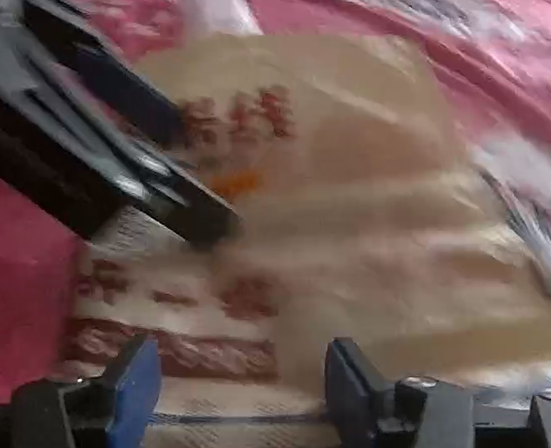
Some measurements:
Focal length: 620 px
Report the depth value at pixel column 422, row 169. The camera is 24.7 centimetres from pixel column 422, row 169.
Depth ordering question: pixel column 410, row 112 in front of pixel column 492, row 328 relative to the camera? no
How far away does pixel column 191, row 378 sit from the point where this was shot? 16.1 centimetres.
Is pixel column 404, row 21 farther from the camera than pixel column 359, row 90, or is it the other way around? Probably pixel column 404, row 21.
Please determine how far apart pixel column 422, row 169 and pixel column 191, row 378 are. About 13.5 centimetres apart.
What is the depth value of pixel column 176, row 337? Depth: 17.1 centimetres.
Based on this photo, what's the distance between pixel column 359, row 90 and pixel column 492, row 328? I'd say 13.7 centimetres.
